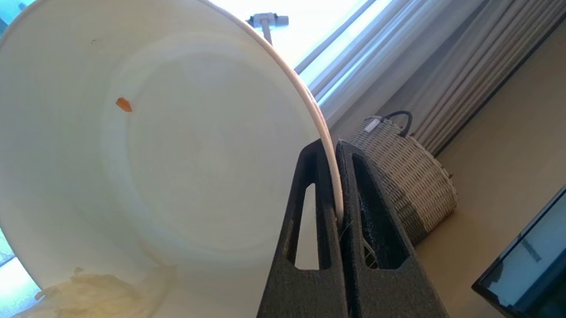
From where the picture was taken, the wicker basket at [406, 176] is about 48.1 in away.
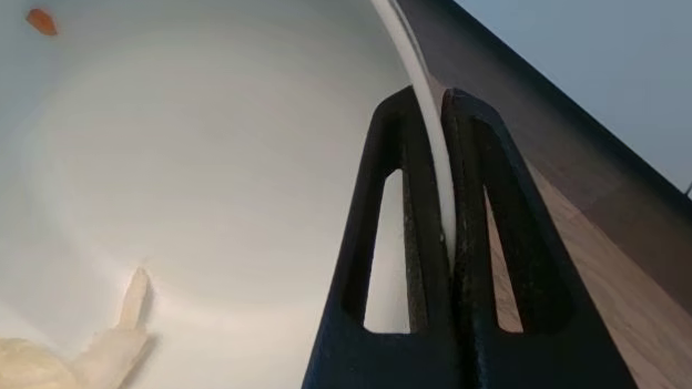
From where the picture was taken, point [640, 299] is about 35.1 in away.
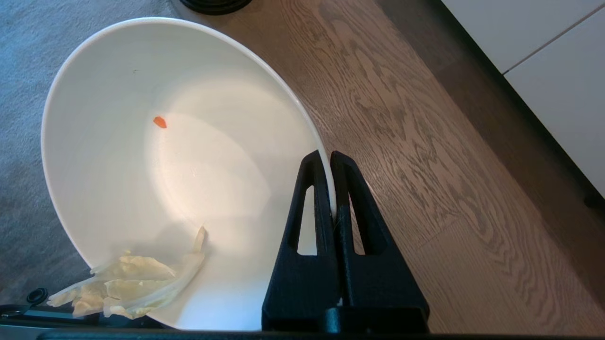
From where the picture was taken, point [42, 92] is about 27.0 in away.
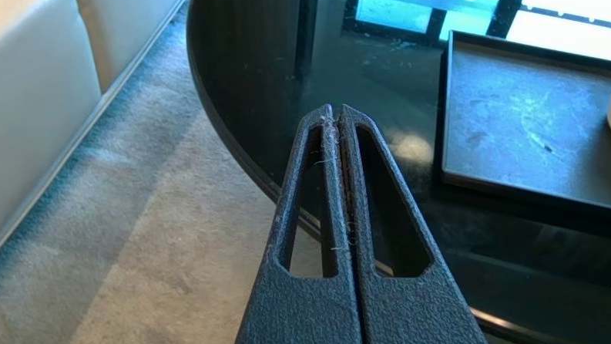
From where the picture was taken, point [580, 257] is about 17.5 in away.
